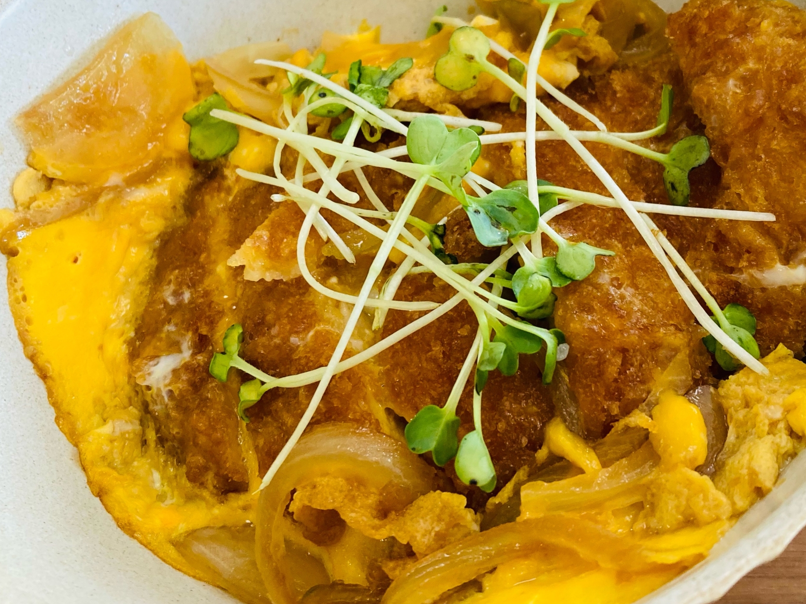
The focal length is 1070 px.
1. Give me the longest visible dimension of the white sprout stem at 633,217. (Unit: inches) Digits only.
2.3
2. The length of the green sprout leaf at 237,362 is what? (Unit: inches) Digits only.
0.6
